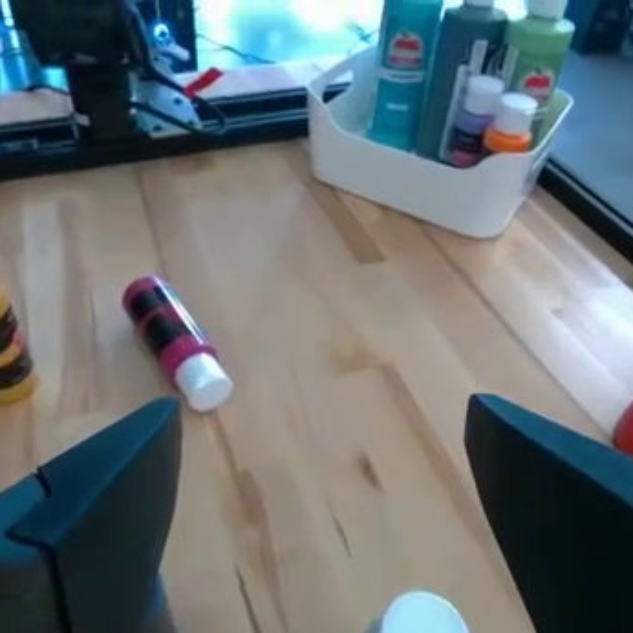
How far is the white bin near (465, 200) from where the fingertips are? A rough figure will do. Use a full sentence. The distance from the fingertips to the white bin is 39 cm.
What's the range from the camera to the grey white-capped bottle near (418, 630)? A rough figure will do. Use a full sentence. Relative to the camera, the grey white-capped bottle near (418, 630) sits at a depth of 18 cm.
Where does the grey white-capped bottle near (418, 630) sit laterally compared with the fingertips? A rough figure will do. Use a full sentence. Compared with the fingertips, the grey white-capped bottle near (418, 630) sits off to the side by 3 cm to the right.
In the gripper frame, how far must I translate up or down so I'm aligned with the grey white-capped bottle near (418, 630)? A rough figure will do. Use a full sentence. In the wrist view, the vertical jog that puts the tool tip in line with the grey white-capped bottle near (418, 630) is 9 cm down.
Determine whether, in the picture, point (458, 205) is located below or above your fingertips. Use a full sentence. Point (458, 205) appears above the fingertips in the picture.
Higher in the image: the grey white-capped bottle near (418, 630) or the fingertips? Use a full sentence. In the image, the fingertips appear higher than the grey white-capped bottle near (418, 630).
